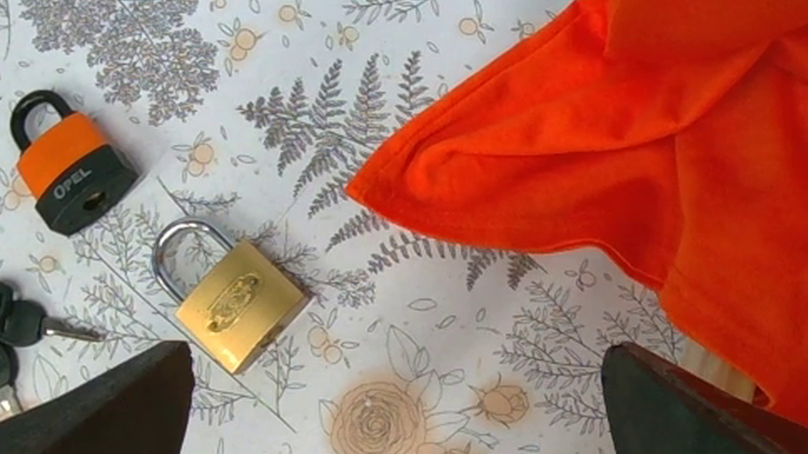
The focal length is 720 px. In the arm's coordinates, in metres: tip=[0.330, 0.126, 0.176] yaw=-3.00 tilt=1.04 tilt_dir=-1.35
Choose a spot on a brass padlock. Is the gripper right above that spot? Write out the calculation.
Brass padlock: at (244, 302)
Going straight down, the gripper lands at: (454, 372)
Error right in the image ≈ -0.091 m
Error up in the image ≈ 0.030 m
Image right, in the arm's axes = (cos(yaw), sin(yaw)) = (cos(-3.00), sin(-3.00)) = (-0.990, -0.141)
Image up, in the arm's axes = (-sin(yaw), cos(yaw)) = (0.141, -0.990)
Move = error right × image right + error up × image up = -0.091 × (-0.990, -0.141) + 0.030 × (0.141, -0.990) = (0.094, -0.017) m
Target = tip + move = (0.330, 0.126) + (0.094, -0.017) = (0.424, 0.109) m
Length of the move = √(0.094² + (-0.017)²) = 0.096 m
Lined up (within 0.02 m)? 0.096 ≥ 0.02, so no
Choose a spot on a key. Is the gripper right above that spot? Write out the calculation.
Key: at (27, 324)
Going straight down, the gripper lands at: (454, 372)
Error right in the image ≈ -0.204 m
Error up in the image ≈ 0.022 m
Image right, in the arm's axes = (cos(yaw), sin(yaw)) = (cos(-3.00), sin(-3.00)) = (-0.990, -0.141)
Image up, in the arm's axes = (-sin(yaw), cos(yaw)) = (0.141, -0.990)
Move = error right × image right + error up × image up = -0.204 × (-0.990, -0.141) + 0.022 × (0.141, -0.990) = (0.205, 0.007) m
Target = tip + move = (0.330, 0.126) + (0.205, 0.007) = (0.535, 0.133) m
Length of the move = √(0.205² + 0.007²) = 0.205 m
Lined up (within 0.02 m)? 0.205 ≥ 0.02, so no
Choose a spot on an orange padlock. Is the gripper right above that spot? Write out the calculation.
Orange padlock: at (77, 174)
Going straight down, the gripper lands at: (454, 372)
Error right in the image ≈ -0.169 m
Error up in the image ≈ 0.089 m
Image right, in the arm's axes = (cos(yaw), sin(yaw)) = (cos(-3.00), sin(-3.00)) = (-0.990, -0.141)
Image up, in the arm's axes = (-sin(yaw), cos(yaw)) = (0.141, -0.990)
Move = error right × image right + error up × image up = -0.169 × (-0.990, -0.141) + 0.089 × (0.141, -0.990) = (0.180, -0.064) m
Target = tip + move = (0.330, 0.126) + (0.180, -0.064) = (0.510, 0.062) m
Length of the move = √(0.180² + (-0.064)²) = 0.191 m
Lined up (within 0.02 m)? 0.191 ≥ 0.02, so no
